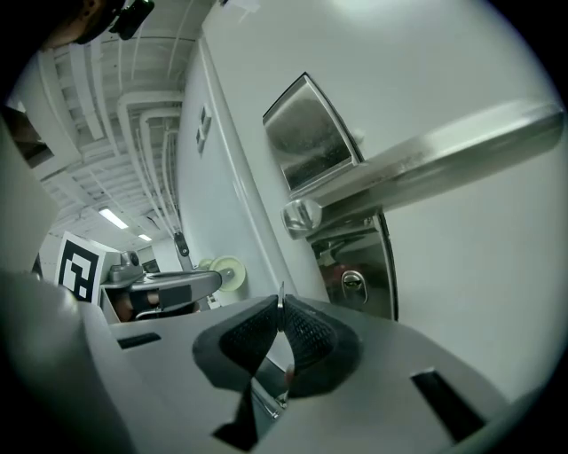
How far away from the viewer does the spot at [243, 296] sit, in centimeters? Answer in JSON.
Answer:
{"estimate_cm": 57.6}
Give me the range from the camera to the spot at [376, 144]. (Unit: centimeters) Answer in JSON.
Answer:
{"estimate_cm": 7.9}
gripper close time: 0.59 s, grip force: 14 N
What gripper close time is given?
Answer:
The gripper close time is given as 0.59 s.
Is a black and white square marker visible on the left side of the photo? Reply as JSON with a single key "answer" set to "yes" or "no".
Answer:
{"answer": "yes"}
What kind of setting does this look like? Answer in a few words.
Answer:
An indoor room with exposed ceiling pipes
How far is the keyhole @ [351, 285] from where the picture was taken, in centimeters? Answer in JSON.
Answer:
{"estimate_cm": 11.9}
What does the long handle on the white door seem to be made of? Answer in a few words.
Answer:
Shiny metal
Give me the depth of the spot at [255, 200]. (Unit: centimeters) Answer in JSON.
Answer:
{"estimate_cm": 24.3}
